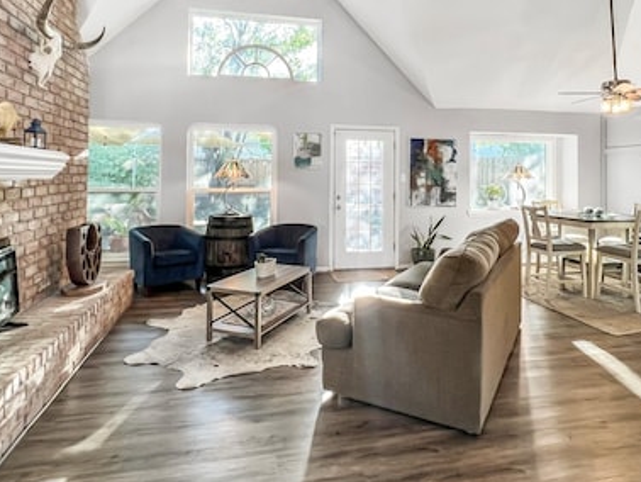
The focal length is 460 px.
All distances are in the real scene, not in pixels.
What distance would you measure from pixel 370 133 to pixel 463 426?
446cm

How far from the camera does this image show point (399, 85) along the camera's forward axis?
6.14 m

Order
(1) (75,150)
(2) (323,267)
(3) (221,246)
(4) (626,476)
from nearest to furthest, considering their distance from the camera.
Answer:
(4) (626,476) < (1) (75,150) < (3) (221,246) < (2) (323,267)

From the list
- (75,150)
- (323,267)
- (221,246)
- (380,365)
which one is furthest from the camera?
(323,267)

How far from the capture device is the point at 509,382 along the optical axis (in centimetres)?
300

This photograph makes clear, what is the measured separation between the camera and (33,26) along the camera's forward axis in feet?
10.2

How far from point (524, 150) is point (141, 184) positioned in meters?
5.67

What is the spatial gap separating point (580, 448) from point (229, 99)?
4995 mm

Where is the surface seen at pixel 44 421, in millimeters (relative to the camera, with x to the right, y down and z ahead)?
(-1437, 918, 2630)

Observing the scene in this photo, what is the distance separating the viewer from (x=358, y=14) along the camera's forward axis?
5637mm

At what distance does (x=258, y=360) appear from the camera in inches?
131

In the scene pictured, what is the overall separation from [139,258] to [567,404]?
13.4ft

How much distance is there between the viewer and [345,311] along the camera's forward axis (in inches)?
111

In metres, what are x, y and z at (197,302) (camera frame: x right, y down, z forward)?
(-1.21, 0.58, 4.76)

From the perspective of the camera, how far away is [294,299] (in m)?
4.31

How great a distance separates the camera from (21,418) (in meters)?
2.48

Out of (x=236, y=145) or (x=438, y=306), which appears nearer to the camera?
(x=438, y=306)

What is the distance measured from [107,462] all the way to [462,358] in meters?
1.73

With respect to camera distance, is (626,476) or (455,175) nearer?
(626,476)

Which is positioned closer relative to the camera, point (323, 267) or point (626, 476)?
point (626, 476)

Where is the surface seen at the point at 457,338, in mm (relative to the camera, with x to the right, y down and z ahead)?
(704, 480, 2398)

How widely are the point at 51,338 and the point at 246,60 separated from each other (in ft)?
13.6

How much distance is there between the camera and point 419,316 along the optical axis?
2486 mm
